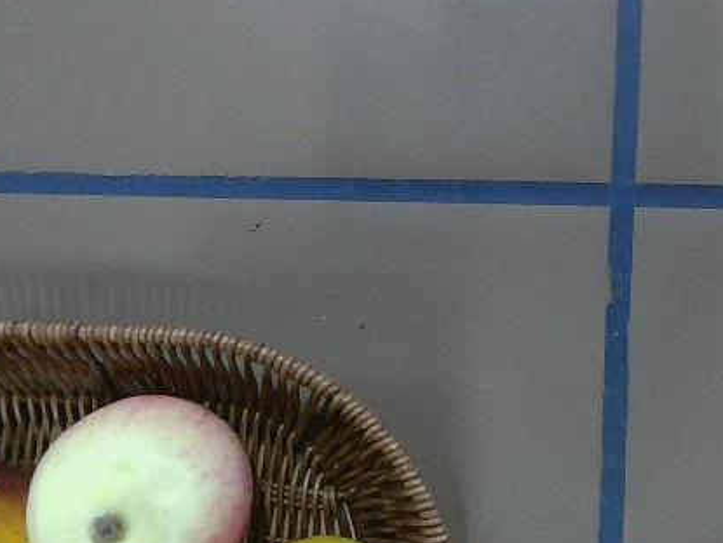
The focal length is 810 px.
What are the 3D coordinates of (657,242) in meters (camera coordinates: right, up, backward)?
(0.125, 0.012, -0.331)

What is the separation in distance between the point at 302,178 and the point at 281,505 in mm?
142

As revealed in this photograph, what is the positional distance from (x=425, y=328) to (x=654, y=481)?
11.6 centimetres

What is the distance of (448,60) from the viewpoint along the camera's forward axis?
13.65 inches

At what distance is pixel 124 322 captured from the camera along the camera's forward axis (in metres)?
0.373

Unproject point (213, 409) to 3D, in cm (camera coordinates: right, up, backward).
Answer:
(-6.4, -6.0, -35.7)

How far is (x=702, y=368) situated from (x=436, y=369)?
0.368 feet

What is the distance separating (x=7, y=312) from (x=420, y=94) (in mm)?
213

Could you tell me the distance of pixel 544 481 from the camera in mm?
340

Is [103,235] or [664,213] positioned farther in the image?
[103,235]

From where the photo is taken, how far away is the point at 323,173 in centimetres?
35.7

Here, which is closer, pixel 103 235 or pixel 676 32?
pixel 676 32

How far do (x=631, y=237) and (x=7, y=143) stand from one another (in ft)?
0.934

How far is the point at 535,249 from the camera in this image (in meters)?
0.340

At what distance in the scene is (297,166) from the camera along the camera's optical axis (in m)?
0.359

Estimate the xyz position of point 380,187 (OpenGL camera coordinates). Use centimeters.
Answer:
(0.9, 3.7, -35.2)

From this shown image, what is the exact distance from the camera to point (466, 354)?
1.135 ft

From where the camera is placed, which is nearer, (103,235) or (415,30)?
(415,30)

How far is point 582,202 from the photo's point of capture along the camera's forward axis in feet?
1.106

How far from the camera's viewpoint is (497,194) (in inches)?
13.52

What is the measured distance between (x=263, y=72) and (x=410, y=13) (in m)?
0.070
